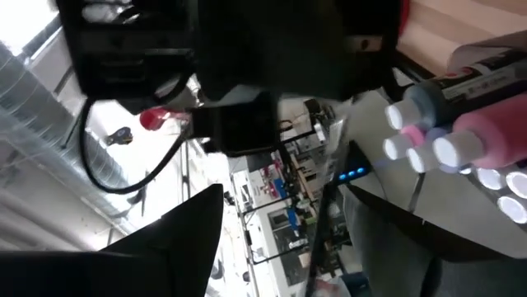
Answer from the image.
- the white cap near (458, 148) left or right of hand: right
- distance camera to the white cap near (458, 148): 20.9 centimeters
